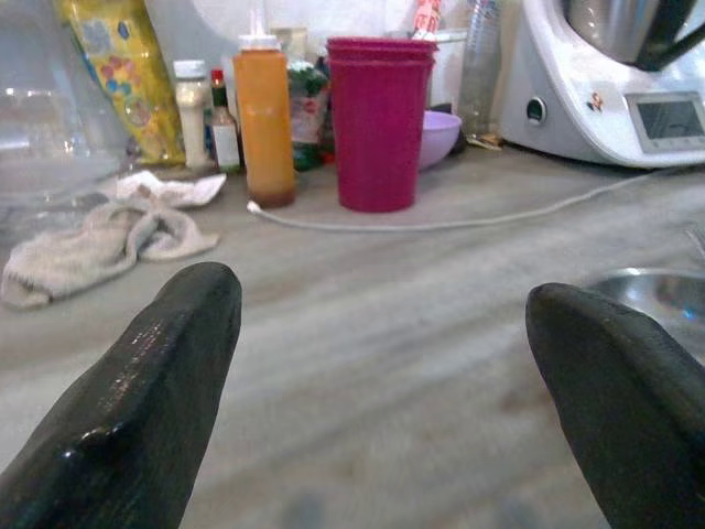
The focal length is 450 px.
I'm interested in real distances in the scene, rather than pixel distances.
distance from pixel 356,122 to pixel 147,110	30.0 centimetres.
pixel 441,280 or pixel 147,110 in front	Pixel 441,280.
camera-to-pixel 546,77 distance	59.2 centimetres.
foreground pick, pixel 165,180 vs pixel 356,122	Pixel 356,122.
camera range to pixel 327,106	57.6 centimetres.
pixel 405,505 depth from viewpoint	18.3 centimetres.
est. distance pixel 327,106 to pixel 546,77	29.4 centimetres.
